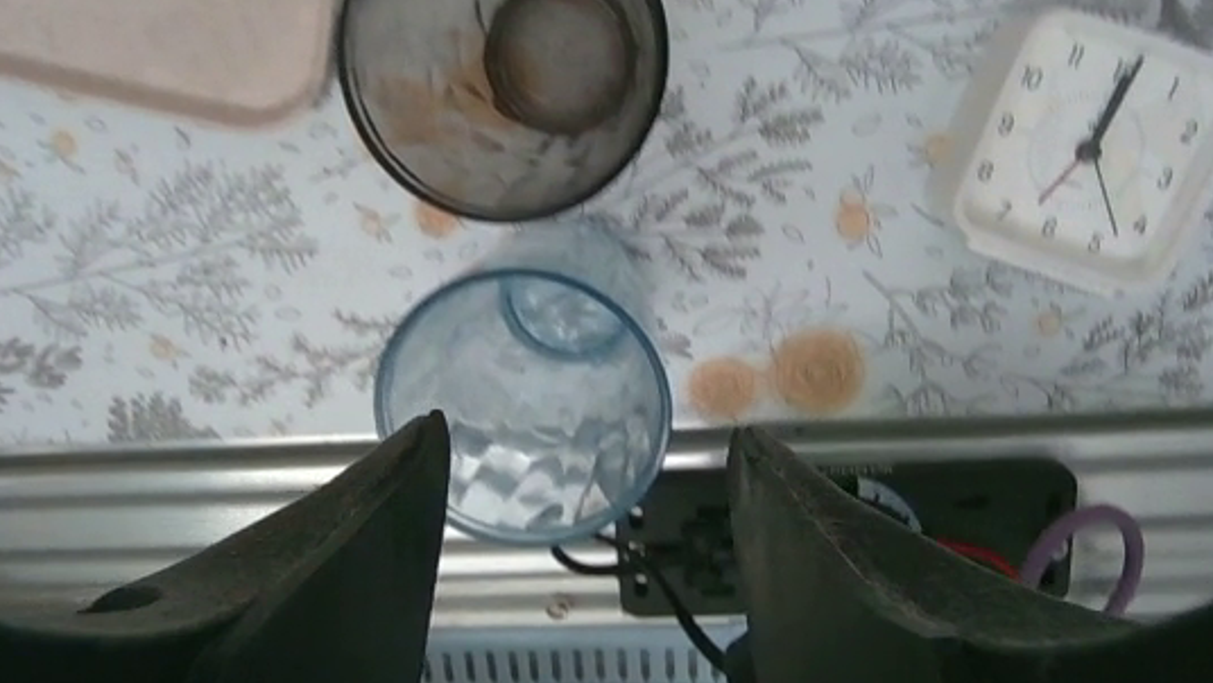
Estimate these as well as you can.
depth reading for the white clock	316mm.
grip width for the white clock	90mm.
